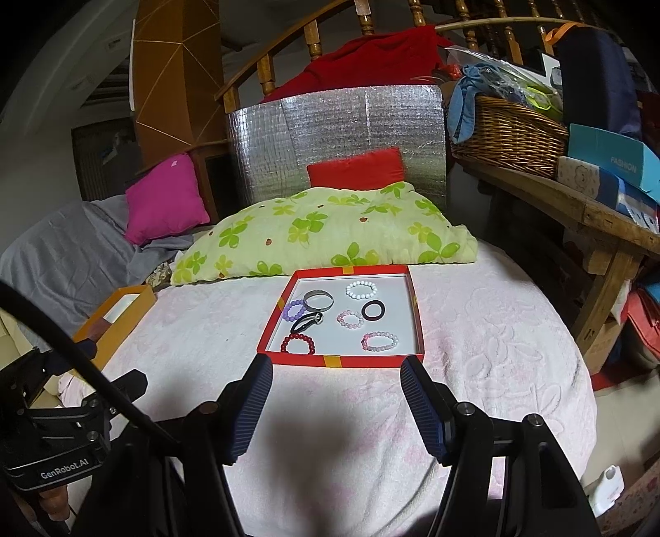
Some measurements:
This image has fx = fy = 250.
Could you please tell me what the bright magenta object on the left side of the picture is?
A cushion
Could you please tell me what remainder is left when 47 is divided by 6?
A remainder of 5
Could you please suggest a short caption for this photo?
Bracelets in a tray on a bed
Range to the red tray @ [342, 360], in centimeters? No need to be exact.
about 37 cm
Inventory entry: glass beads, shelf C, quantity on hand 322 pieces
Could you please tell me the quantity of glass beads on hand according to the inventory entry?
The entry lists 322 pieces of glass beads on hand.
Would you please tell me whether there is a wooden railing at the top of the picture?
Yes, there is a wooden railing at the top.
